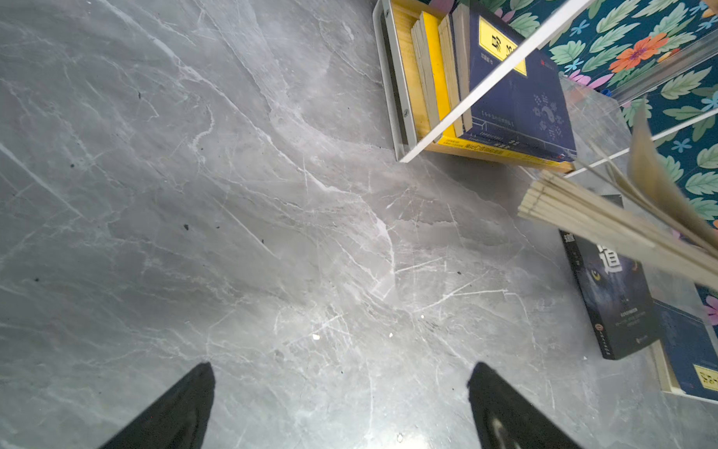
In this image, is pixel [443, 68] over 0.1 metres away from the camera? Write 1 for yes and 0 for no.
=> 1
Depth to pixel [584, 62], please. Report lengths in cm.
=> About 60.5 centimetres
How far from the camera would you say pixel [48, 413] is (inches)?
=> About 5.1 inches
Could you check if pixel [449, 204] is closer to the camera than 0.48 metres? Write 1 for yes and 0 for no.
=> 1
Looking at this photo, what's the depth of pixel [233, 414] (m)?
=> About 0.166 metres
